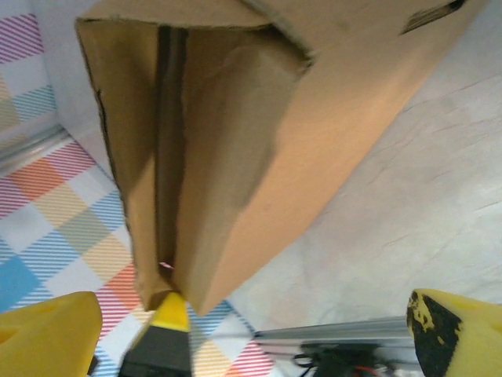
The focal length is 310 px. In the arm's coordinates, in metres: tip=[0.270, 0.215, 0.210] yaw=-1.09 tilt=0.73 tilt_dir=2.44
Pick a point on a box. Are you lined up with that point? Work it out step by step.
Box: at (235, 118)
Going straight down, the gripper lands at: (436, 91)
Gap right in the image ≈ -0.039 m
Gap up in the image ≈ 0.033 m, after correcting for the viewing angle (in raw pixels, the point is below the landing spot)
Image right, in the arm's axes = (cos(yaw), sin(yaw)) = (cos(-1.09), sin(-1.09)) = (0.462, -0.887)
Image up, in the arm's axes = (-sin(yaw), cos(yaw)) = (0.887, 0.462)
Move = gap right × image right + gap up × image up = -0.039 × (0.462, -0.887) + 0.033 × (0.887, 0.462) = (0.011, 0.050) m
New position = tip + move = (0.270, 0.215) + (0.011, 0.050) = (0.281, 0.265) m
Length of the move = √(0.011² + 0.050²) = 0.051 m
Lined up (within 0.02 m)? 0.051 ≥ 0.02, so no
